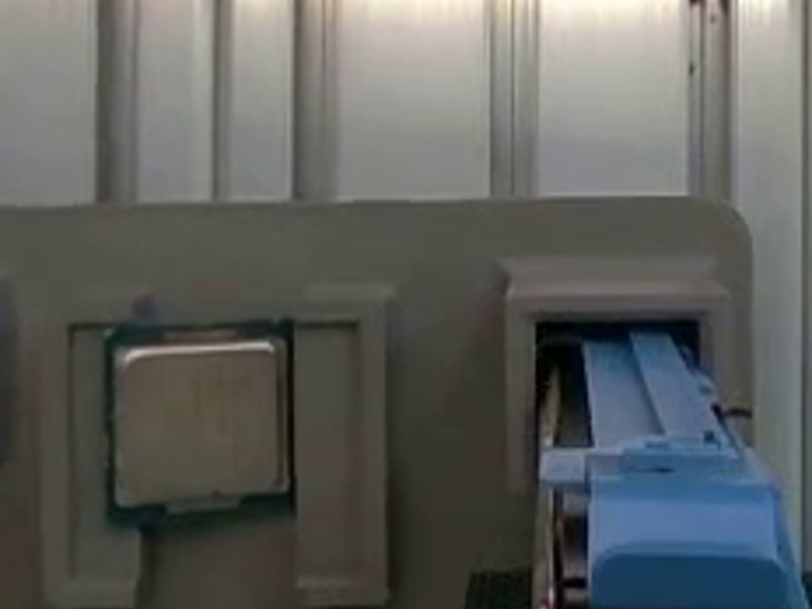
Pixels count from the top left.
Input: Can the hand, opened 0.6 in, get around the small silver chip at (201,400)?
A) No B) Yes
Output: A) No
